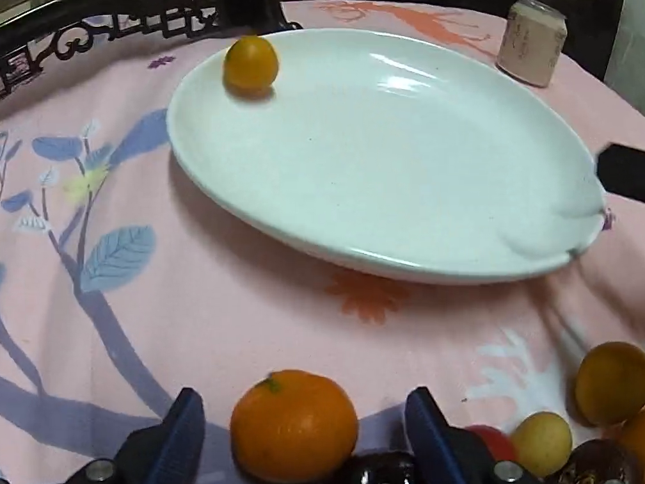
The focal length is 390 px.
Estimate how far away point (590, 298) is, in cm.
16.8
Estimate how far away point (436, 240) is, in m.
0.177
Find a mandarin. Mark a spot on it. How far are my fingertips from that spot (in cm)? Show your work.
Where the fingertips would meet: pixel (301, 395), depth ≈ 13.1 cm
Mandarin: pixel (295, 427), depth ≈ 10.2 cm
Forward = object depth - fingertip depth = 10.2 - 13.1 = -2.9 cm
Right of the fingertips ≈ -0.2 cm
Down from the fingertips ≈ 0.2 cm
Distance = sqrt(forward^2 + right^2 + down^2) = sqrt((-2.9)^2 + (-0.2)^2 + 0.2^2) = 2.9 cm
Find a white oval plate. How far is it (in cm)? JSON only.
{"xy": [399, 194], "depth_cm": 19.5}
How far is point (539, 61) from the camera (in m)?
0.297
